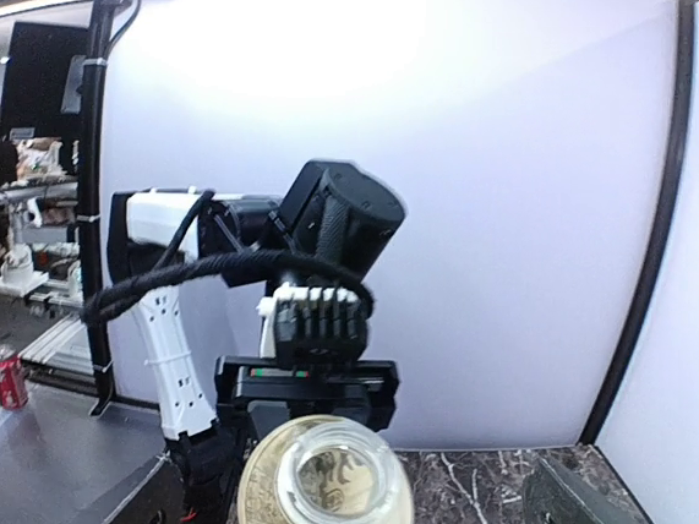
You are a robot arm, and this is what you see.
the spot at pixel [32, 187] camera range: 25.0in.
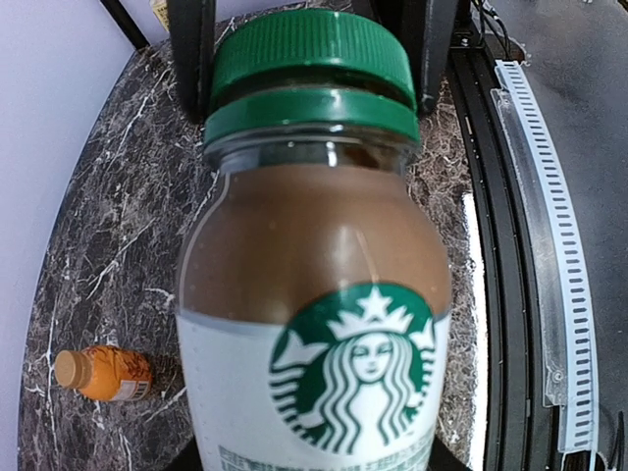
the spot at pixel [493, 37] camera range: 17.3in.
